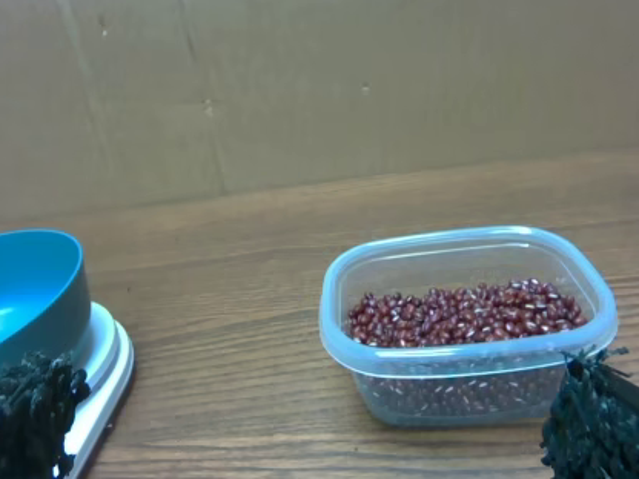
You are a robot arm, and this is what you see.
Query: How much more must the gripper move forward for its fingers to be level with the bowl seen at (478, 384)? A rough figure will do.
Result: About 5 in along the axis.
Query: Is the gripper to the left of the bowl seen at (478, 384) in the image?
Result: yes
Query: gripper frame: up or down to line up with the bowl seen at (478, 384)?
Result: The gripper should go down.
